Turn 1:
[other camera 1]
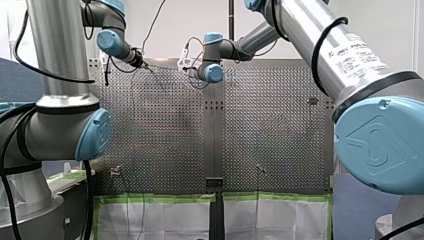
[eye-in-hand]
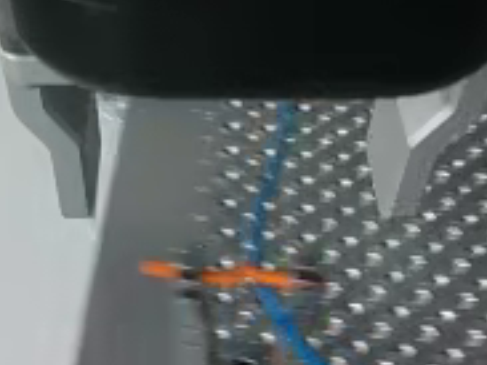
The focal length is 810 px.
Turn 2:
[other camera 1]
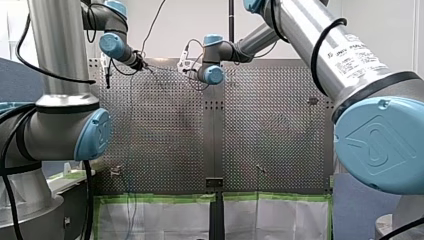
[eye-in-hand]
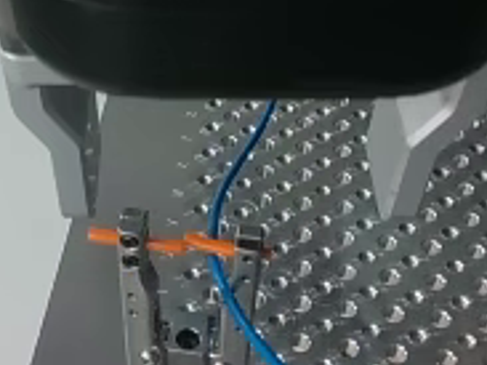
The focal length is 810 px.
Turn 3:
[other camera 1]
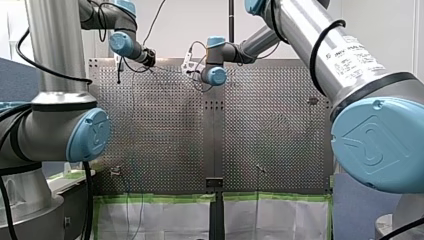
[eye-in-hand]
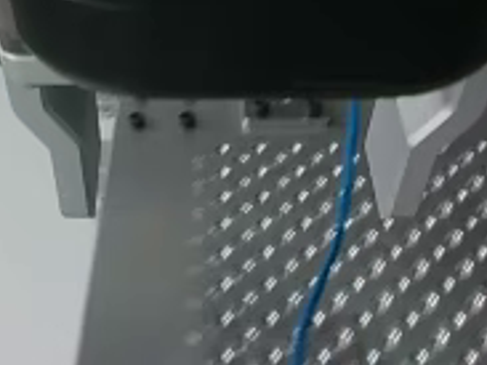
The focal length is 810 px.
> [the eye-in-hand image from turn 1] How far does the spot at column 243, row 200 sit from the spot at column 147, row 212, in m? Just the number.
0.050
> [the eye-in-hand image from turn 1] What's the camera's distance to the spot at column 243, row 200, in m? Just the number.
0.420
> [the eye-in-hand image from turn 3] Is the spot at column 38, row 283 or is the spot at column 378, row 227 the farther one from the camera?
spot at column 38, row 283
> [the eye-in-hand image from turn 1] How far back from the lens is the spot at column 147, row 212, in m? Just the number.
0.412
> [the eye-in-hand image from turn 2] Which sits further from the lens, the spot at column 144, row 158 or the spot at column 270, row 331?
spot at column 144, row 158
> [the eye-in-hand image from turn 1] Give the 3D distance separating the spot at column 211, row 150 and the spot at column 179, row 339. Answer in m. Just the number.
0.122
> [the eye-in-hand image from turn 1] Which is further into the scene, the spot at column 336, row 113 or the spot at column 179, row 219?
spot at column 336, row 113
